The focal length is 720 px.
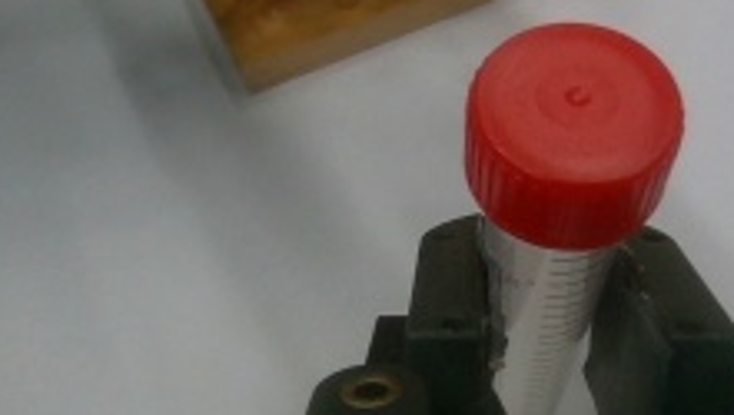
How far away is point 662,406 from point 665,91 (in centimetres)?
3.3

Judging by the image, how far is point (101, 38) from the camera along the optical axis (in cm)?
29.3

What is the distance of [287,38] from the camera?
0.260 metres

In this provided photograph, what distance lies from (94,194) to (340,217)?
8.2 cm

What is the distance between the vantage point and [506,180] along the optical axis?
2.38 inches

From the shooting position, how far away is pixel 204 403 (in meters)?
0.205

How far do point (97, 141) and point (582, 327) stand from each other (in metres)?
0.213

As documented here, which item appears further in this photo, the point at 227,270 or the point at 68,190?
the point at 68,190

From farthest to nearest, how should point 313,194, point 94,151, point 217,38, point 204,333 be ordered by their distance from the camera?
point 217,38, point 94,151, point 313,194, point 204,333

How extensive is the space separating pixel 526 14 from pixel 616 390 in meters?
0.214

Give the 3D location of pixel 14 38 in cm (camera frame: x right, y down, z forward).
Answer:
(-13.2, -6.4, 29.9)

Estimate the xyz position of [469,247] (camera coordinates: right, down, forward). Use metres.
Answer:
(0.014, 0.005, 0.093)

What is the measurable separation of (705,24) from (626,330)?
22.0 cm

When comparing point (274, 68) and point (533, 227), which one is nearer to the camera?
point (533, 227)

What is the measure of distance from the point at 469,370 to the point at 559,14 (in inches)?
8.90

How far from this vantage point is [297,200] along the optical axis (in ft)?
0.786

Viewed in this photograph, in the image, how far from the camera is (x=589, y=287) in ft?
0.267

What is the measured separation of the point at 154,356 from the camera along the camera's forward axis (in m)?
0.215

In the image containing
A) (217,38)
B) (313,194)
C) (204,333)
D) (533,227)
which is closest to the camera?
(533,227)

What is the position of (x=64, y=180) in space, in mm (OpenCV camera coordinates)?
(-98, -8, 256)

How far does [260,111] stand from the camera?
263mm

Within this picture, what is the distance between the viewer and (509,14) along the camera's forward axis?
27.5 cm

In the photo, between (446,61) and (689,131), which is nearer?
(689,131)
